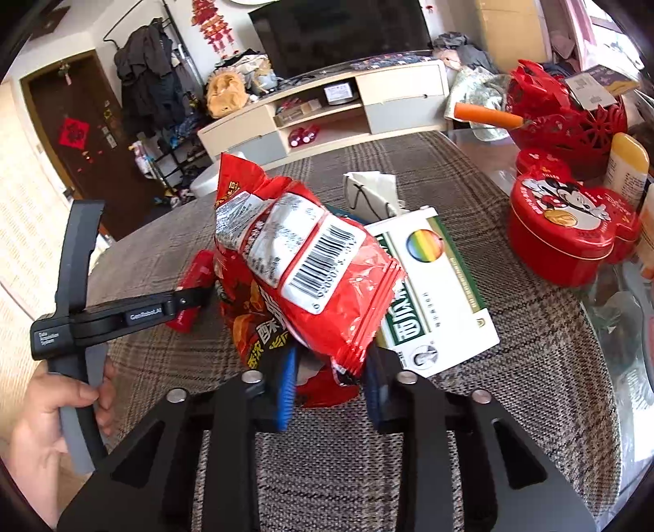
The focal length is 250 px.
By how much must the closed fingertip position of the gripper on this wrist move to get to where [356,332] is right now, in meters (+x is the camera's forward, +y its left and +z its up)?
(-0.038, -0.010, 0.013)

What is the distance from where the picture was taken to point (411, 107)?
3.576 feet

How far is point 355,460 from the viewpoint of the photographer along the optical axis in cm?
11.0

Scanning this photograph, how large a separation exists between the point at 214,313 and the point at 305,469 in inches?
6.40

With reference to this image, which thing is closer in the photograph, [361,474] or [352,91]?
[361,474]

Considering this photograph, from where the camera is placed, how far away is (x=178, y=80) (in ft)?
3.66

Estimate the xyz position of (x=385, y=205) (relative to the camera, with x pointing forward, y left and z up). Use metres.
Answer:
(0.170, -0.041, 0.045)

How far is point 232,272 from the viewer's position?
0.13 metres

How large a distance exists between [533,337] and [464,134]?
55.34 inches

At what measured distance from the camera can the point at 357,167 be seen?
0.33m

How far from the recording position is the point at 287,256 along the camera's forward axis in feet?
0.32

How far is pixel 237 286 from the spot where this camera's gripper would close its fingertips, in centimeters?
5.7

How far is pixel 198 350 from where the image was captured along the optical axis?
0.20 m

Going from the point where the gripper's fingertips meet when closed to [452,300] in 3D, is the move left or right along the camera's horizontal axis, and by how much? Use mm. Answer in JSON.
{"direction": "right", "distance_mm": 66}

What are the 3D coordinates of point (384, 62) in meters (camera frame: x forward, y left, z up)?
(0.959, -0.302, 1.073)

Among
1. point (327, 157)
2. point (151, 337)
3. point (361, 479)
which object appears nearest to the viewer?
point (361, 479)

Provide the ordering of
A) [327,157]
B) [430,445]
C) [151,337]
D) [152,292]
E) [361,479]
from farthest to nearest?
1. [327,157]
2. [152,292]
3. [151,337]
4. [361,479]
5. [430,445]

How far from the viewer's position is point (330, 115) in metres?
1.46

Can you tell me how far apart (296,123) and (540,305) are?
1.45 metres

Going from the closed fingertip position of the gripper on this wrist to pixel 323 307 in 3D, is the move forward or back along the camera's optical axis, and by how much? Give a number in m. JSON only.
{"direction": "back", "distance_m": 0.038}

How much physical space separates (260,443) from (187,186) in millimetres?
2079

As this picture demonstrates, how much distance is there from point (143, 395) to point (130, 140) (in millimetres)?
2384

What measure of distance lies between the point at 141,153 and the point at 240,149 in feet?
3.82

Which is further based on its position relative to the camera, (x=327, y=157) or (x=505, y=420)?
(x=327, y=157)

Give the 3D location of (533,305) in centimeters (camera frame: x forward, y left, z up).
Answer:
(12.9, -14.3, -2.5)

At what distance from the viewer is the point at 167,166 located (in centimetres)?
177.9
